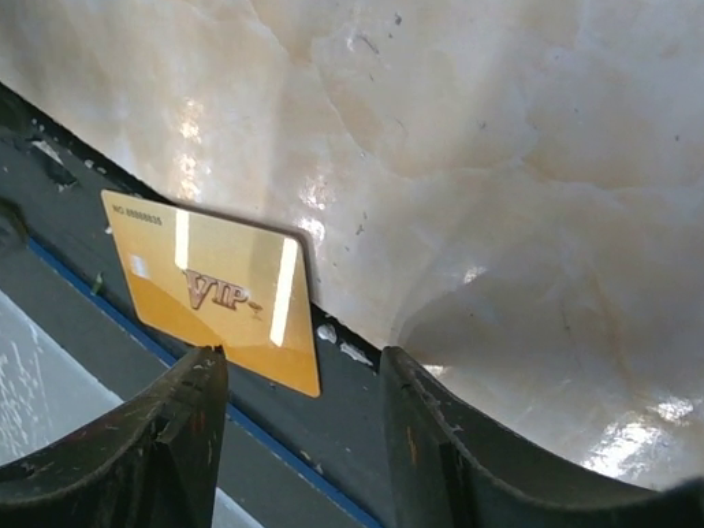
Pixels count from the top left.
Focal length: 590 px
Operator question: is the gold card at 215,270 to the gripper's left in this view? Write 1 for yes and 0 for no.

1

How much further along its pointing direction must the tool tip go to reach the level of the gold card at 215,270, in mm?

37 millimetres

